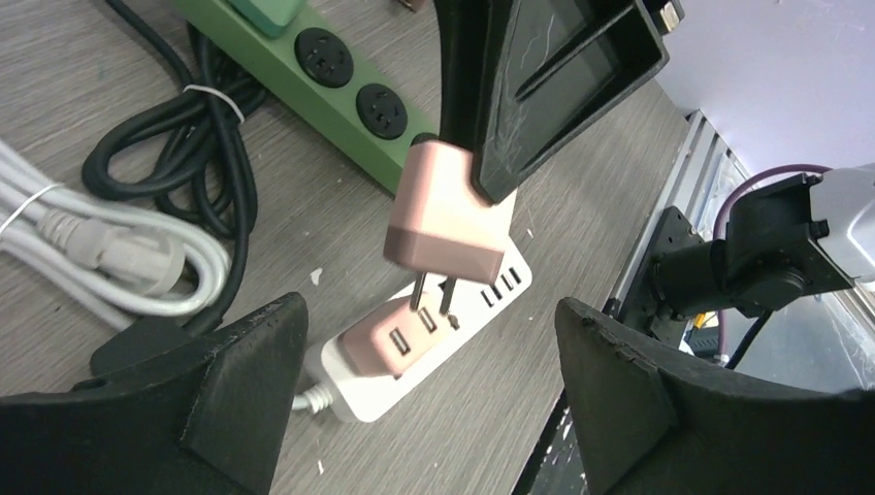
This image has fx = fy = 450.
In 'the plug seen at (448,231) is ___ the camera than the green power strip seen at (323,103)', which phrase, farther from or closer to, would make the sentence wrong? farther from
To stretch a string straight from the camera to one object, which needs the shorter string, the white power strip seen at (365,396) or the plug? the plug
